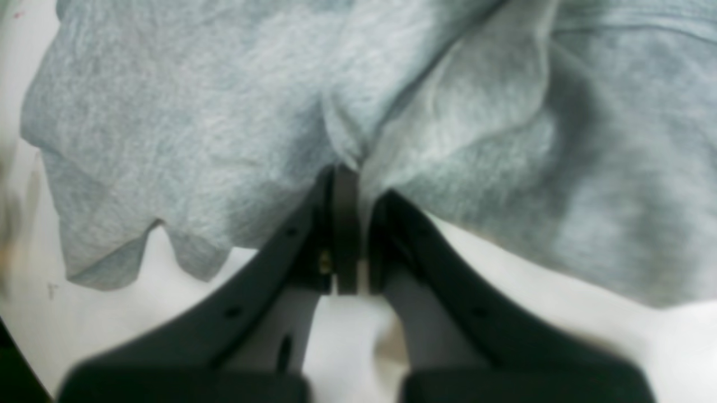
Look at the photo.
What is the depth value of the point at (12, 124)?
I'd estimate 30.4cm.
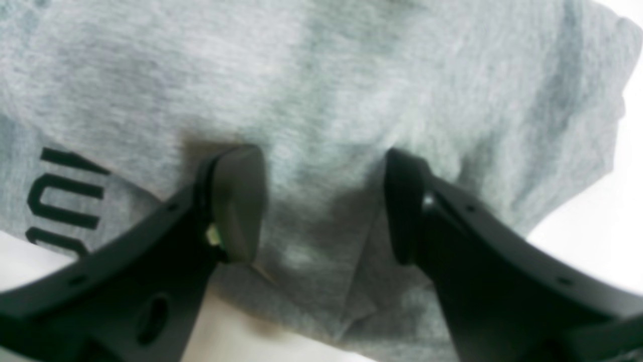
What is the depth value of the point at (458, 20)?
I'd estimate 10.5cm.
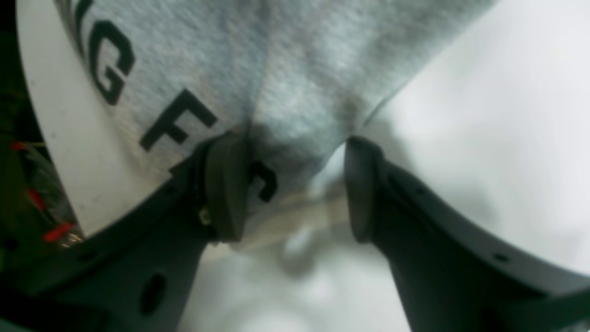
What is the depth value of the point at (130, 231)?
I'd estimate 6.0cm.
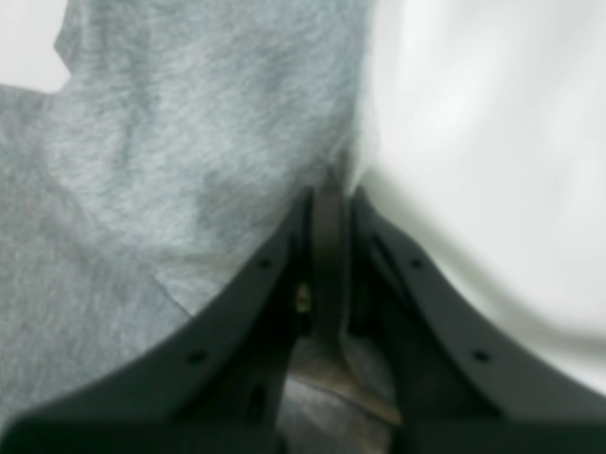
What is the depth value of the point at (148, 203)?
I'd estimate 13.8cm.
